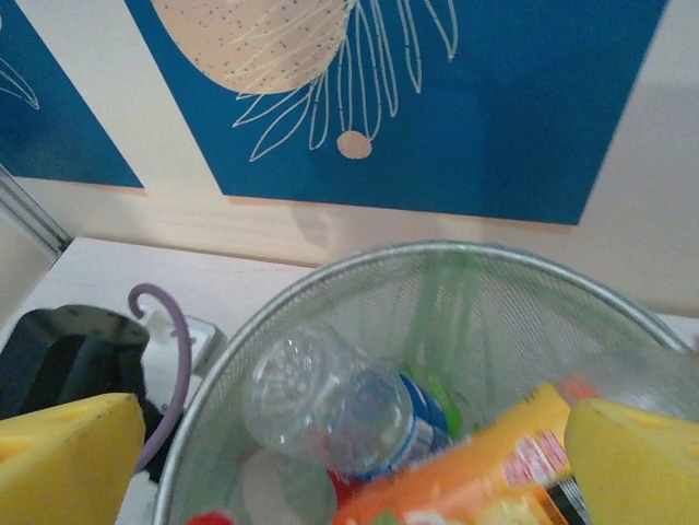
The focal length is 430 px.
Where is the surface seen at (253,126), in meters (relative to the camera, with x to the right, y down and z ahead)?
(-0.098, -0.142, 0.447)

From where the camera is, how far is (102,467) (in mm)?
81

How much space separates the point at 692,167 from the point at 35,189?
0.84 m

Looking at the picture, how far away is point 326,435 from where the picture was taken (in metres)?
0.22

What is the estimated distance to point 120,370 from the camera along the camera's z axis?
0.26m

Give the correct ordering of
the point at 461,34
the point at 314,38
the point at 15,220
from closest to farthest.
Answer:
the point at 461,34 → the point at 314,38 → the point at 15,220

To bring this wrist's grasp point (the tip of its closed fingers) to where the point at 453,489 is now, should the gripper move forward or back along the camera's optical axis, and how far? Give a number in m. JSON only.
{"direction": "forward", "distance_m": 0.091}

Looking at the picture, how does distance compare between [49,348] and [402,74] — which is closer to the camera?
[49,348]

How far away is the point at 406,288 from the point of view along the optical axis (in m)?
0.28

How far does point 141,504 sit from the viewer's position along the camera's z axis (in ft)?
1.50

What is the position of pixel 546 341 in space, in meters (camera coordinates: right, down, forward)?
(0.125, 0.050, 0.269)

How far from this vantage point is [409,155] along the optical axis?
0.42 metres

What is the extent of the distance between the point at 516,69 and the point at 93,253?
68.6 centimetres

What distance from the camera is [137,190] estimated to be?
59.7 centimetres

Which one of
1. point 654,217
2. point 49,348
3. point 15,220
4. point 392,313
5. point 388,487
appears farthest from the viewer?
point 15,220

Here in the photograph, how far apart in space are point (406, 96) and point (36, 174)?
1.881 ft

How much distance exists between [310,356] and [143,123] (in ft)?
1.29

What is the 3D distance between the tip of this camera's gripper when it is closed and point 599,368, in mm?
149

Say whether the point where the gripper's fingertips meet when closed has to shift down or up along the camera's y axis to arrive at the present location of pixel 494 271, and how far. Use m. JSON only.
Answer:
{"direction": "up", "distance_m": 0.028}

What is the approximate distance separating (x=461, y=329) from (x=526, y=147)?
19.0cm

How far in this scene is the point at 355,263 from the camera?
26.2cm

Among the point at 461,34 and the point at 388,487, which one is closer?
the point at 388,487

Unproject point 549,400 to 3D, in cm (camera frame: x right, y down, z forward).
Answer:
(8.9, 6.0, 18.6)

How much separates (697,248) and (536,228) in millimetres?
151

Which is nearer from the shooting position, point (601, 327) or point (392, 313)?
point (601, 327)

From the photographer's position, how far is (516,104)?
0.35 meters

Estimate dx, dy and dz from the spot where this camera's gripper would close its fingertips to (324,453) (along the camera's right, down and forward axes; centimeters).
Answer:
(-1.3, 6.6, 12.8)
